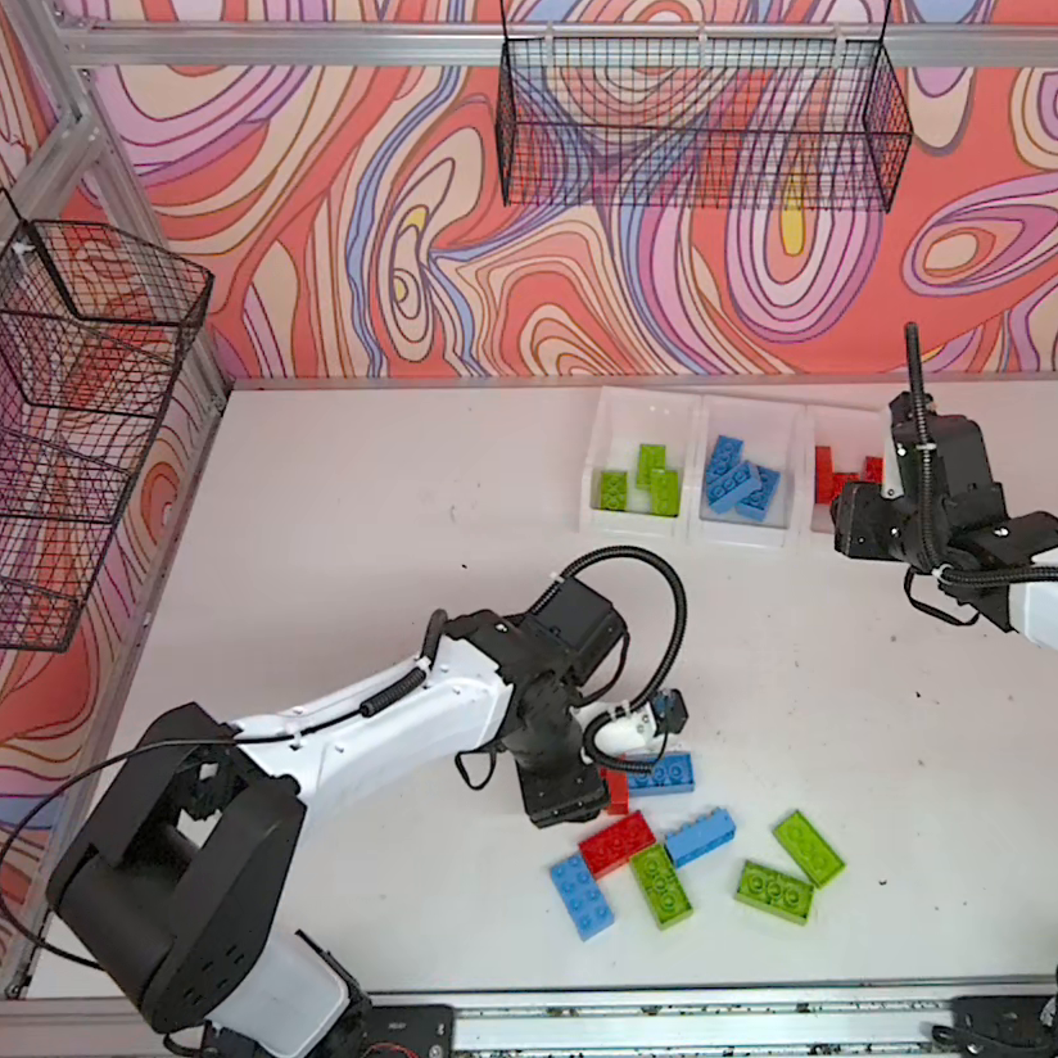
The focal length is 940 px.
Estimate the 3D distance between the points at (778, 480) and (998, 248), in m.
0.397
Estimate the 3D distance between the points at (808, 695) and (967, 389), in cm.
53.8
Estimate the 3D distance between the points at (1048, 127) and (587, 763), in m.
0.832
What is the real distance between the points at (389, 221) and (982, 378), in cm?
81.1
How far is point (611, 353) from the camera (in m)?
1.257
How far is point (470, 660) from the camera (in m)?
0.617
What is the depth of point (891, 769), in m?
0.912
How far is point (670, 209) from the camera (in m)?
1.103
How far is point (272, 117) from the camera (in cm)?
100.2
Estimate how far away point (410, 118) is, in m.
1.011
